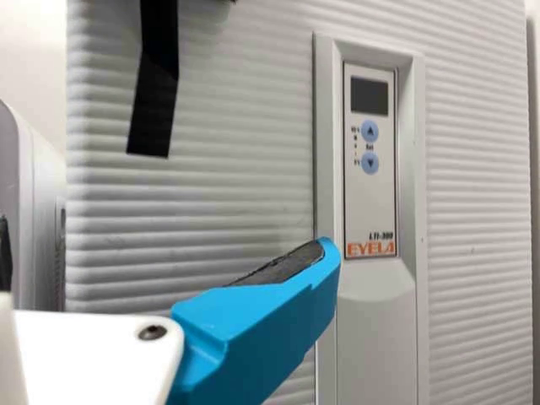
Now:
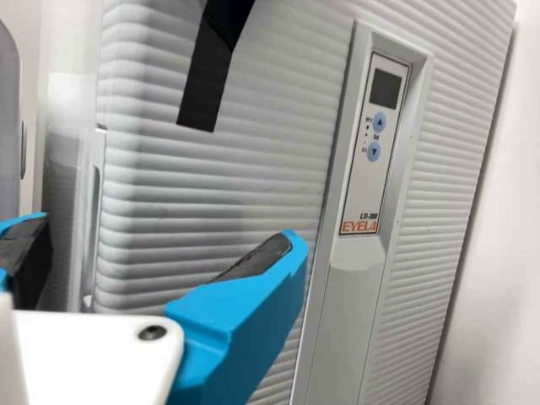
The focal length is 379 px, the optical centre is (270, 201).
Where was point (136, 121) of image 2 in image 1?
[83, 154]
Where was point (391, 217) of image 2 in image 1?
[412, 235]
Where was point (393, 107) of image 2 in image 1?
[385, 114]
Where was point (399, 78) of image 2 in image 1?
[385, 84]
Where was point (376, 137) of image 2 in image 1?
[370, 147]
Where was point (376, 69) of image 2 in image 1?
[352, 77]
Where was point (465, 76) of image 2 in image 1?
[472, 70]
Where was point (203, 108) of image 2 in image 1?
[154, 135]
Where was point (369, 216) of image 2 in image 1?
[381, 236]
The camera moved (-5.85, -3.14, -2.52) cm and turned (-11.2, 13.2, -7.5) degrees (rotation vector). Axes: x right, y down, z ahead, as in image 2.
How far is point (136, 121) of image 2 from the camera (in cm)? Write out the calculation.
Match in image 1: (83, 154)
Lens distortion: small
Corrected for the turn = (83, 154) rotated by (11.2, -13.2, 7.5) degrees = (-42, 24)
Parallax in x = -42 - 136 = -178 px
Pixels from centre = -42 - 270 = -312 px
Depth = (focal length · move right - pixels from centre · move ahead) / parallax = (379 · (-5.85) - (-312) · (-2.52)) / (-178) = (-2217.15 - 786.24) / (-178) = -3003.39 / (-178) = 16.9 cm
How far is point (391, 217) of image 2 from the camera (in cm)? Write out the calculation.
Match in image 1: (412, 235)
Lens distortion: small
Corrected for the turn = (412, 235) rotated by (11.2, -13.2, 7.5) degrees = (318, 172)
Parallax in x = 318 - 391 = -73 px
Pixels from centre = 318 - 270 = 48 px
Depth = (focal length · move right - pixels from centre · move ahead) / parallax = (379 · (-5.85) - 48 · (-2.52)) / (-73) = (-2217.15 - (-120.96)) / (-73) = -2096.19 / (-73) = 28.7 cm
